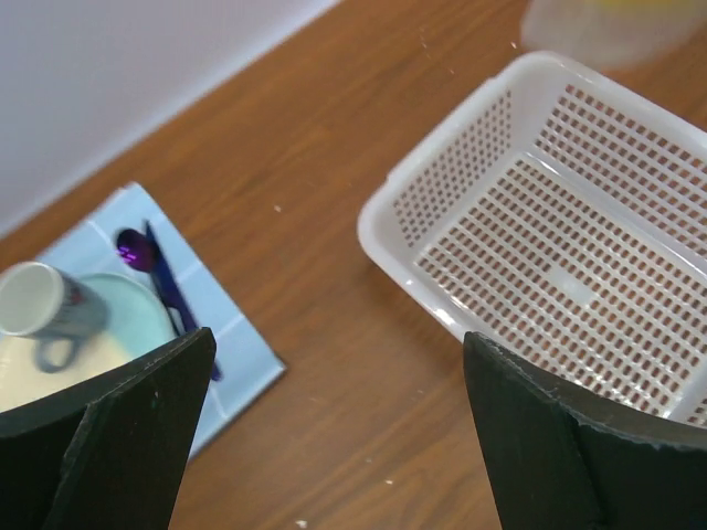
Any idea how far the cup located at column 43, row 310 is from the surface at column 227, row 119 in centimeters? 30.3
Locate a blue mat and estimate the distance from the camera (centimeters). column 238, row 349, 44.6 cm
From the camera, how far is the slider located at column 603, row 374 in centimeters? Not in frame
